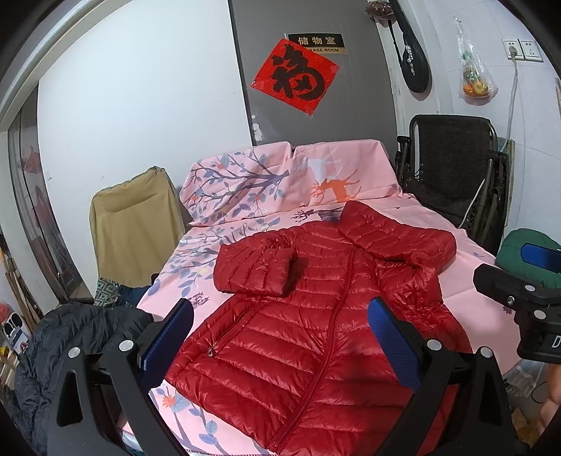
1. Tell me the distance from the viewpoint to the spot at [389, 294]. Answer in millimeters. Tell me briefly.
Around 344mm.
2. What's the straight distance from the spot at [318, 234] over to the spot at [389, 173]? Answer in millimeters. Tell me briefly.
Approximately 495mm.
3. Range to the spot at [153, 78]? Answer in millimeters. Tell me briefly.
About 730mm.
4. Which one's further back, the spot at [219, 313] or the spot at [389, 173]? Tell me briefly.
The spot at [389, 173], it's more distant.
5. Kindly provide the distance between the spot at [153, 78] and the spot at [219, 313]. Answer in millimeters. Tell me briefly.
About 1176mm apart.
